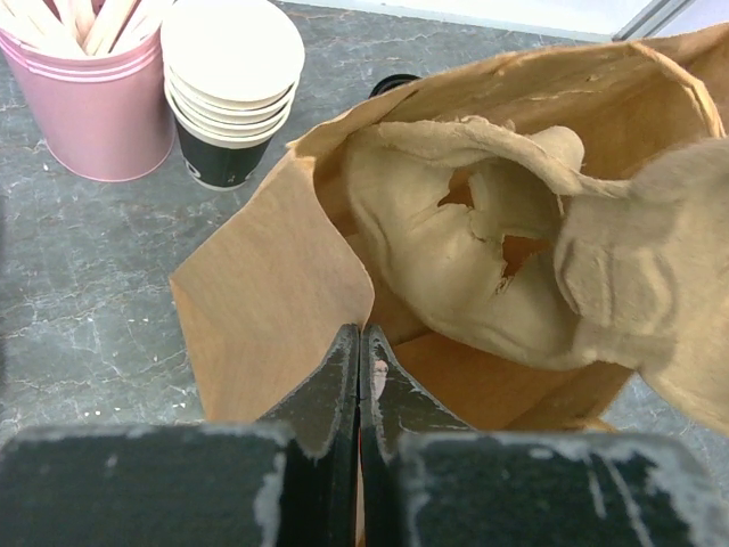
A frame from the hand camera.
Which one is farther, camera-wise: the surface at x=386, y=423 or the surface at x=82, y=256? the surface at x=82, y=256
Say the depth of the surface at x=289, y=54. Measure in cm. 32.9 centimetres
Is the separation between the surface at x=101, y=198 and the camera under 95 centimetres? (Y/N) Y
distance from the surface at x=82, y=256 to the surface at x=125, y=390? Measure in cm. 11.4 centimetres
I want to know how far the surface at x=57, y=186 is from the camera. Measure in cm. 40.9 centimetres
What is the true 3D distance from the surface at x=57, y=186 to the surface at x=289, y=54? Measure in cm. 23.3 centimetres
